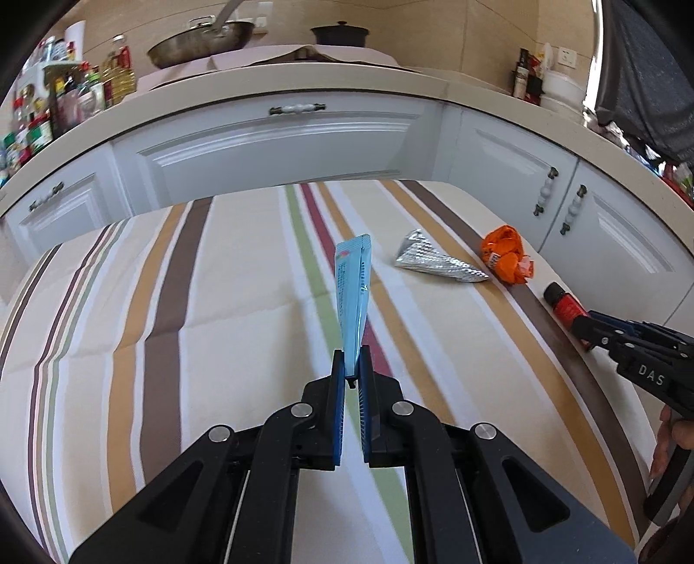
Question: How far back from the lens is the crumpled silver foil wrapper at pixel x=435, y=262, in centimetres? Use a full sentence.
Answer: In this image, the depth of the crumpled silver foil wrapper at pixel x=435, y=262 is roughly 20.2 centimetres.

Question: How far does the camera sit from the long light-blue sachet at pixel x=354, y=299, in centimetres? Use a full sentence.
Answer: The estimated depth of the long light-blue sachet at pixel x=354, y=299 from the camera is 13.0 centimetres.

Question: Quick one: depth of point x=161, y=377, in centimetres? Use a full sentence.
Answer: In this image, the depth of point x=161, y=377 is roughly 13.0 centimetres.

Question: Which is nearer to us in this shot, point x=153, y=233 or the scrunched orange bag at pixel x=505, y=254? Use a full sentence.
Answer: When point x=153, y=233 and the scrunched orange bag at pixel x=505, y=254 are compared by distance to the camera, the closer is the scrunched orange bag at pixel x=505, y=254.

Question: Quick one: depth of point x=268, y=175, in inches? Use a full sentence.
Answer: The estimated depth of point x=268, y=175 from the camera is 20.6 inches.

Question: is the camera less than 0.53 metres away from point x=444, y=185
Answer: Yes

